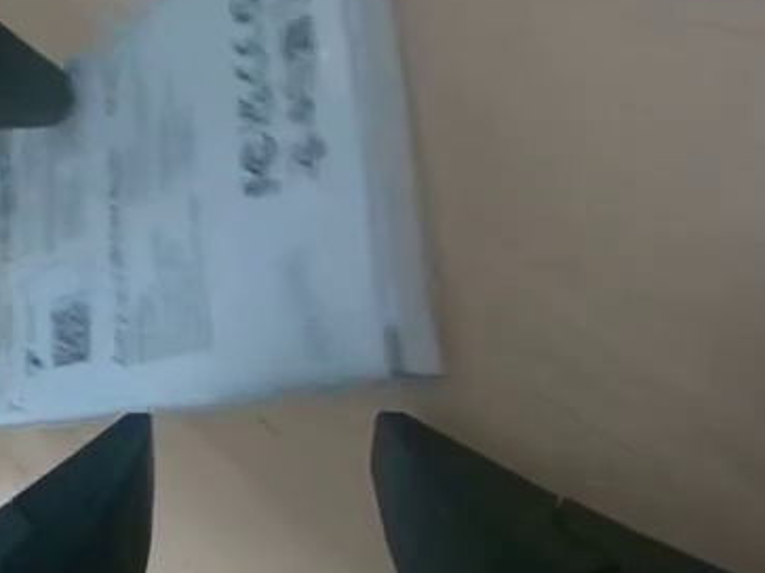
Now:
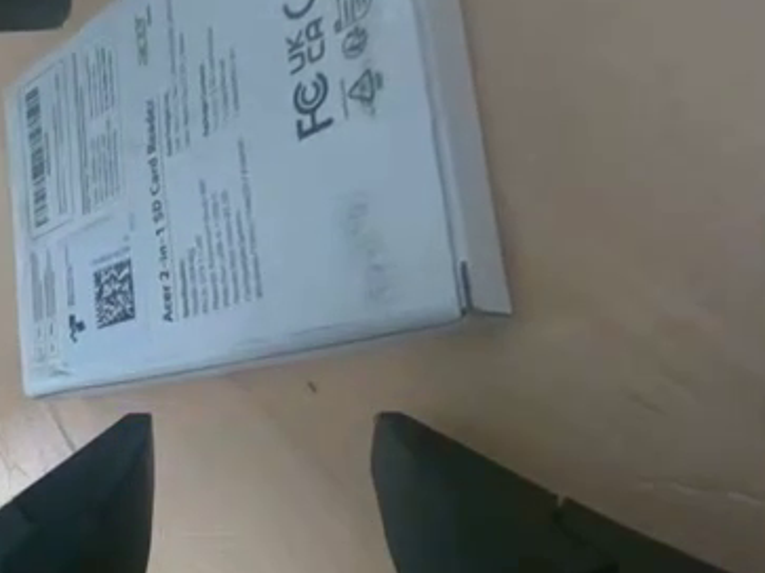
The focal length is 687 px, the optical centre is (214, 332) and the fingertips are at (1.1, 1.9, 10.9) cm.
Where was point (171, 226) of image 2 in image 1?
[127, 272]
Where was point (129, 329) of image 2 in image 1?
[84, 369]
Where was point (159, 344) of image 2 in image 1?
[112, 385]
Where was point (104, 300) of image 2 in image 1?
[61, 339]
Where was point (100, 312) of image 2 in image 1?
[56, 351]
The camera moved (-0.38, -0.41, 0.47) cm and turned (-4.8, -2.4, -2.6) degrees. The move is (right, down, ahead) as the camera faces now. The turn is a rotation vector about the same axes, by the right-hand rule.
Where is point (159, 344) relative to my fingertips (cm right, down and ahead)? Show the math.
Match in image 1: (112, 385)
Lens distortion: small
Corrected for the turn = (112, 385) rotated by (4.8, 2.4, 2.6) degrees = (141, 323)
Disparity in y = 323 - 344 = -21 px
Pixels from centre = 323 - 332 = -9 px
Depth = (focal length * move down - pixels from centre * move ahead) / disparity = (687 * (-0.41) - (-9) * 0.47) / (-21) = (-281.67 - (-4.23)) / (-21) = -277.44 / (-21) = 13.2 cm
Right of the camera = (x - centre x) * depth / focal length = (159 - 214) * 13.2 / 687 = -1.1 cm
Down from the camera = (y - centre y) * depth / focal length = (344 - 332) * 13.2 / 687 = 0.2 cm
From the fingertips = (right, down, depth) - fingertips = (-1.1, 0.2, 13.2) - (1.1, 1.9, 10.9) = (-2.2, -1.7, 2.3) cm
Between the fingers? no
